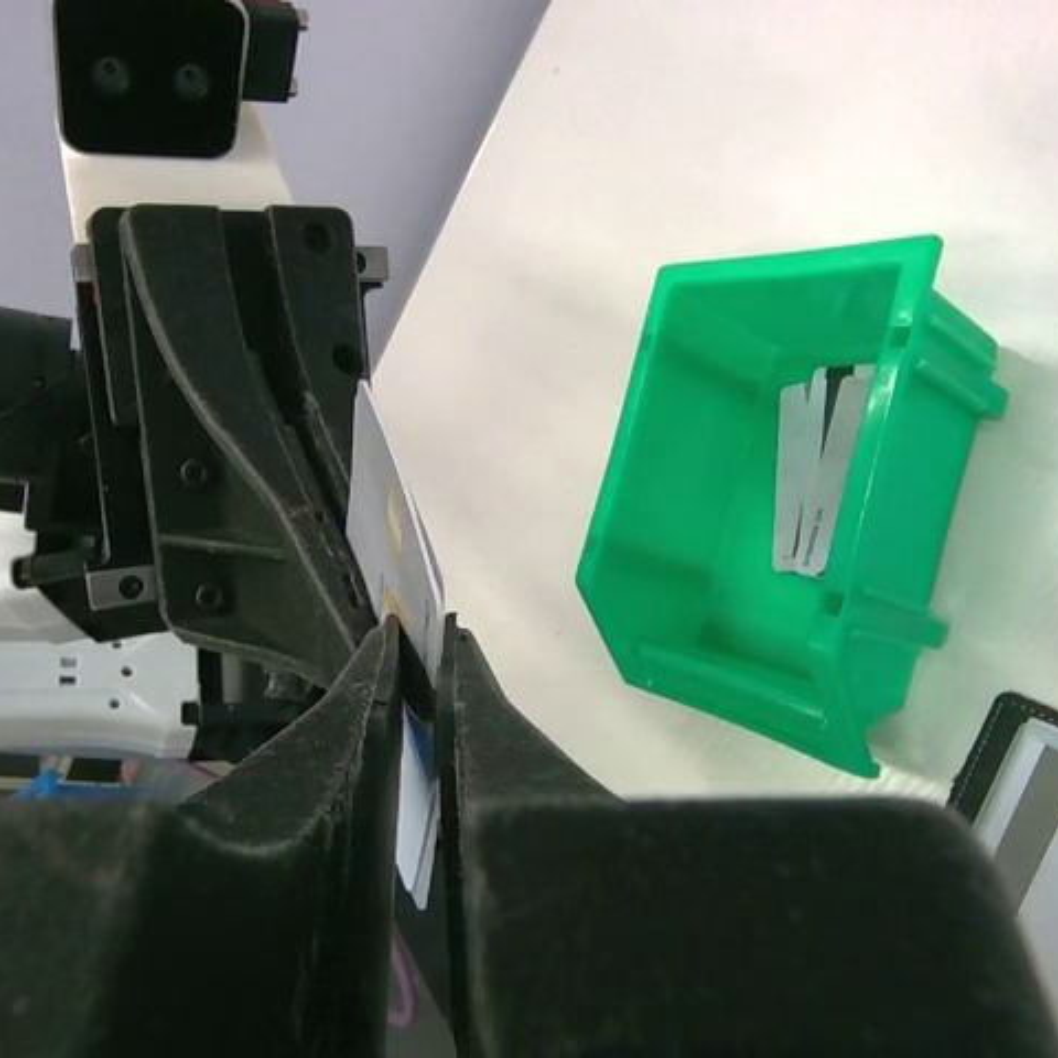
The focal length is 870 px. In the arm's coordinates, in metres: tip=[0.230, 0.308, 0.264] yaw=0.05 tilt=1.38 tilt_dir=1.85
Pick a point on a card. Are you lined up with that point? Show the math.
Card: pixel (402, 521)
Going straight down, the gripper lands at: (991, 763)
Error right in the image ≈ 0.002 m
Error up in the image ≈ 0.021 m
Image right, in the arm's axes = (cos(yaw), sin(yaw)) = (cos(0.05), sin(0.05)) = (0.999, 0.050)
Image up, in the arm's axes = (-sin(yaw), cos(yaw)) = (-0.050, 0.999)
Move = error right × image right + error up × image up = 0.002 × (0.999, 0.050) + 0.021 × (-0.050, 0.999) = (0.001, 0.021) m
New position = tip + move = (0.230, 0.308) + (0.001, 0.021) = (0.231, 0.329) m
Length of the move = √(0.001² + 0.021²) = 0.021 m
Lined up (within 0.02 m)? 0.021 ≥ 0.02, so no
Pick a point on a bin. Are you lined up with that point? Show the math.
Bin: pixel (719, 618)
Going straight down, the gripper lands at: (991, 763)
Error right in the image ≈ -0.102 m
Error up in the image ≈ 0.078 m
Image right, in the arm's axes = (cos(yaw), sin(yaw)) = (cos(0.05), sin(0.05)) = (0.999, 0.050)
Image up, in the arm's axes = (-sin(yaw), cos(yaw)) = (-0.050, 0.999)
Move = error right × image right + error up × image up = -0.102 × (0.999, 0.050) + 0.078 × (-0.050, 0.999) = (-0.106, 0.073) m
New position = tip + move = (0.230, 0.308) + (-0.106, 0.073) = (0.124, 0.381) m
Length of the move = √((-0.106)² + 0.073²) = 0.129 m
Lined up (within 0.02 m)? 0.129 ≥ 0.02, so no
